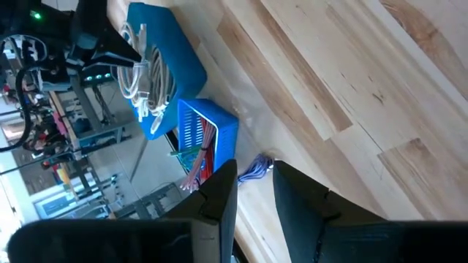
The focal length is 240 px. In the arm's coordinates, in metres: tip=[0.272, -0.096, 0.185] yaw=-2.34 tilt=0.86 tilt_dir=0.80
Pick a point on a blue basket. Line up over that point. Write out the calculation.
Blue basket: pixel (197, 108)
Where the gripper would land: (393, 110)
Error right in the picture ≈ -0.266 m
Error up in the picture ≈ -0.037 m
Picture right, in the arm's axes = (cos(yaw), sin(yaw)) = (cos(-2.34), sin(-2.34)) = (-0.696, -0.718)
Picture up, in the arm's axes = (-sin(yaw), cos(yaw)) = (0.718, -0.696)
Move = error right * picture right + error up * picture up = -0.266 * (-0.696, -0.718) + (-0.037) * (0.718, -0.696) = (0.159, 0.217) m
Goal = tip + move = (0.272, -0.096) + (0.159, 0.217) = (0.431, 0.121) m
Length of the move = sqrt(0.159^2 + 0.217^2) = 0.269 m
Lined up before the move (within 0.02 m)? 0.269 >= 0.02, so no
